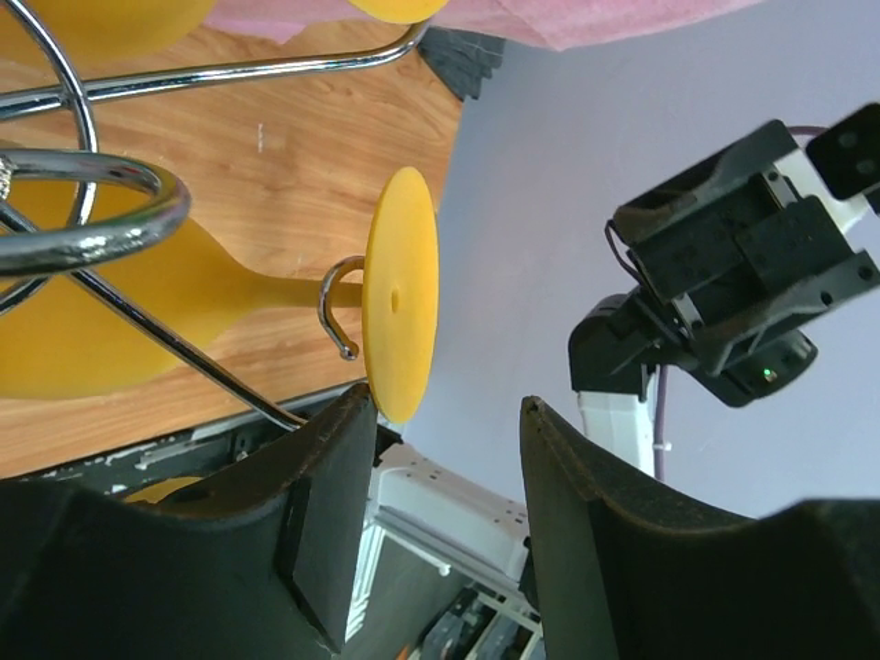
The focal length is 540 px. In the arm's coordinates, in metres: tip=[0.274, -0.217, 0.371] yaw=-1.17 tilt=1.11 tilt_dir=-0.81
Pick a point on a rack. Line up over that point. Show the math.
Rack: pixel (35, 255)
Spot straight below the gripper: (413, 389)
Gap right in the picture ≈ -0.083 m
Gap up in the picture ≈ 0.074 m
Picture right, in the arm's axes = (cos(yaw), sin(yaw)) = (cos(-1.17), sin(-1.17)) = (0.390, -0.921)
Picture up, in the arm's axes = (-sin(yaw), cos(yaw)) = (0.921, 0.390)
Move = gap right · picture right + gap up · picture up = -0.083 · (0.390, -0.921) + 0.074 · (0.921, 0.390) = (0.036, 0.105) m
Goal = tip + move = (0.274, -0.217) + (0.036, 0.105) = (0.310, -0.112) m
Length of the move = √(0.036² + 0.105²) = 0.111 m
Already lined up (within 0.02 m)? 0.111 ≥ 0.02, so no
